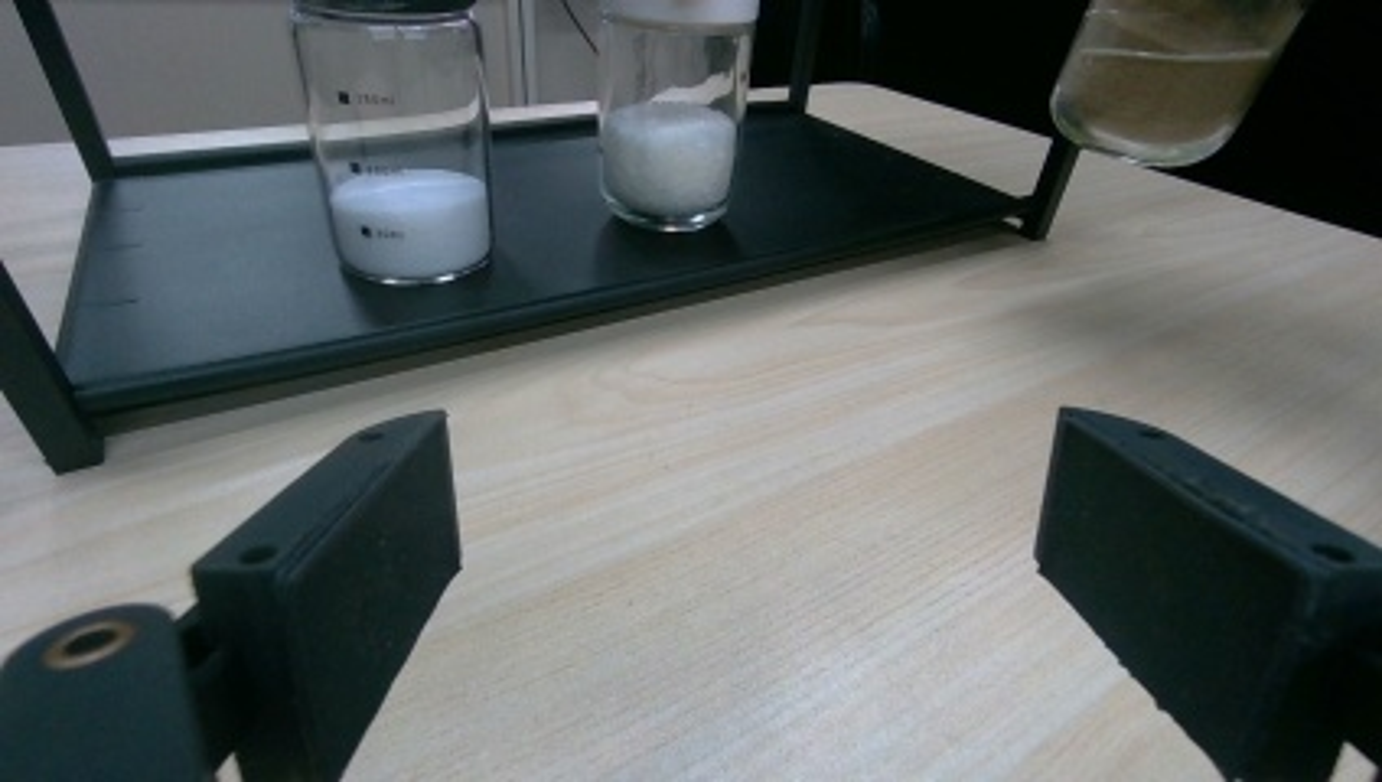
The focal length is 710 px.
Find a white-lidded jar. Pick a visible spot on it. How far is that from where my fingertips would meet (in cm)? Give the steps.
Where the fingertips would meet: at (750, 438), depth ≈ 11.4 cm
White-lidded jar: at (673, 40), depth ≈ 24.9 cm
Forward = object depth − fingertip depth = 24.9 − 11.4 = 13.5 cm
Right of the fingertips ≈ -1.6 cm
Down from the fingertips ≈ -13.1 cm
Straight-line distance = √(forward² + right² + down²) = √(13.5² + (-1.6)² + (-13.1)²) = 18.9 cm
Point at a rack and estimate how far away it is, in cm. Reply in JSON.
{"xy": [216, 317], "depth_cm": 22.1}
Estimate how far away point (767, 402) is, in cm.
22.0
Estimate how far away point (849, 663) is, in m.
0.146
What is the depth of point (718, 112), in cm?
27.2
